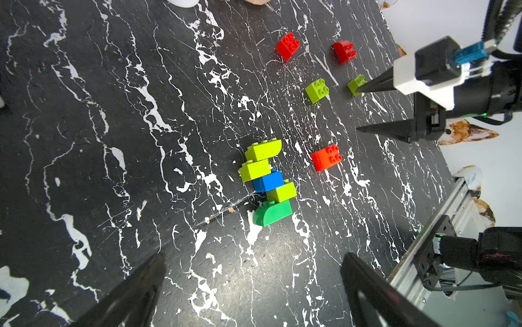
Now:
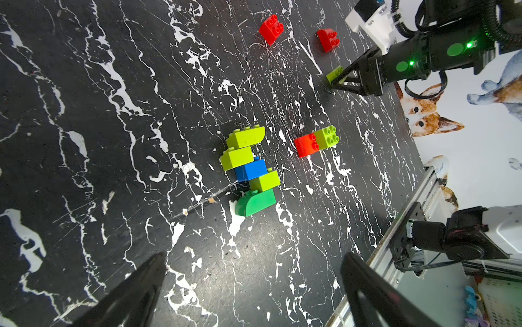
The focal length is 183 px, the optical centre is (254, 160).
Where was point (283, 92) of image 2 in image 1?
[299, 105]
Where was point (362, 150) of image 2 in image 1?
[382, 160]
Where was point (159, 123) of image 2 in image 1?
[185, 139]
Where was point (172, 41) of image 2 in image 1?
[197, 64]
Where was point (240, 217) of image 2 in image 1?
[257, 227]
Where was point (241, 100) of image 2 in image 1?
[258, 114]
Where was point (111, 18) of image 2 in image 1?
[147, 48]
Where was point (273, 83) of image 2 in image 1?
[289, 96]
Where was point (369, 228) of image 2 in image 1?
[390, 241]
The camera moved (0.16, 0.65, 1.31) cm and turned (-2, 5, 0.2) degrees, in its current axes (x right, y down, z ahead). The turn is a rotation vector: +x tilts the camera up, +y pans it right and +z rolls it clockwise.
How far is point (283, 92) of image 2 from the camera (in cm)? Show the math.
Same point in image 1: (299, 105)
Lens distortion: small
Corrected for the turn = (299, 105) rotated by (2, -5, -0.2) degrees = (283, 99)
Disparity in y = 99 − 92 = 7 px, too small to triangulate
Depth ≈ 32.0 cm
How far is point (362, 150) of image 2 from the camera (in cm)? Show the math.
Same point in image 1: (382, 160)
Lens distortion: small
Corrected for the turn = (382, 160) rotated by (2, -5, -0.2) degrees = (360, 153)
Disparity in y = 153 − 150 = 3 px, too small to triangulate
Depth ≈ 41.7 cm
